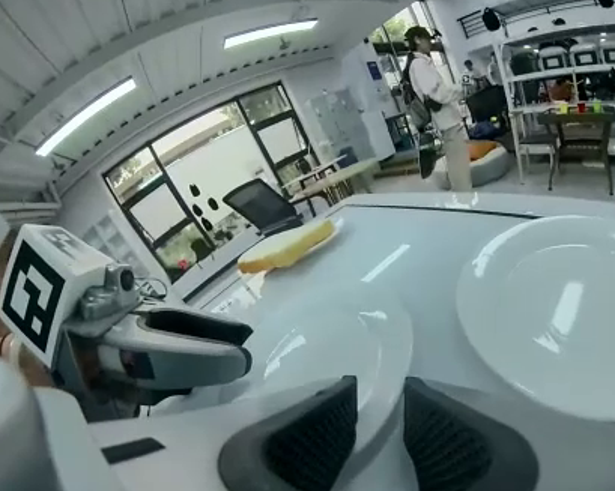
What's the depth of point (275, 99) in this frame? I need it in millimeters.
~4122 millimeters.
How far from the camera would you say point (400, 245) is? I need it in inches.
~8.8 inches.
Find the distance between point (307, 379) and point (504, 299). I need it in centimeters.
~13.9 centimeters.
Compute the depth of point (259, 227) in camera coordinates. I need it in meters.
~1.630 meters.
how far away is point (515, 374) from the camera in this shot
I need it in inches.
~2.6 inches.
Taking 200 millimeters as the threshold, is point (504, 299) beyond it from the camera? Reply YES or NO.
NO.
